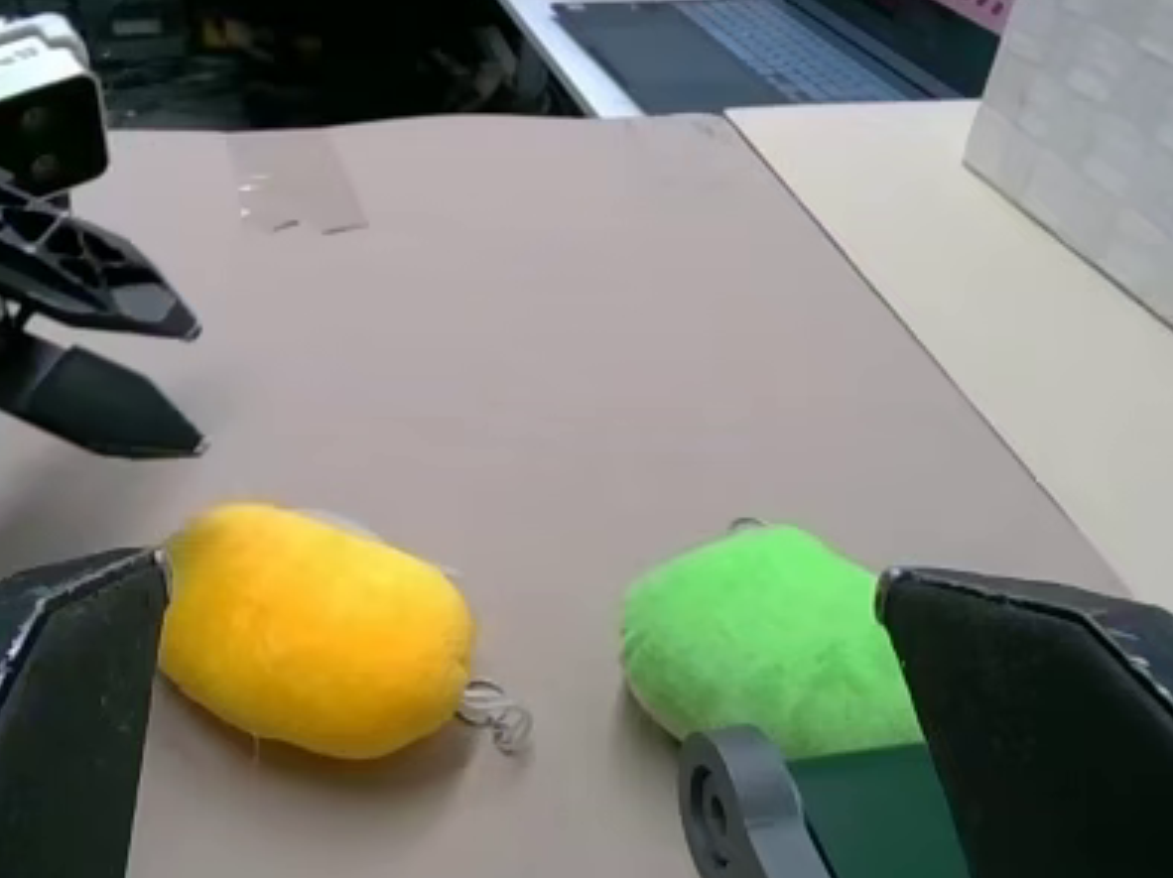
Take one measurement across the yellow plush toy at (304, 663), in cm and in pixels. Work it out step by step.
Actual size ≈ 6.1 cm
Opposite edges: (284, 740), (342, 528)
Size in pixels = sqrt((342 - 284)^2 + (740 - 528)^2) = 220 px
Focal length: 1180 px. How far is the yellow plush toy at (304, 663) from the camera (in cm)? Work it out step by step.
Depth = focal length * actual size / size in pixels = 1180 * 6.1 / 220 = 32.7 cm
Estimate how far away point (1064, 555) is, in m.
0.419
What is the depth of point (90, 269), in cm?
28.9
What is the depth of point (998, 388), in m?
0.503
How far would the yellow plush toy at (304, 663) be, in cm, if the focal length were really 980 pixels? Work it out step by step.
Depth = focal length * actual size / size in pixels = 980 * 6.1 / 220 = 27.2 cm
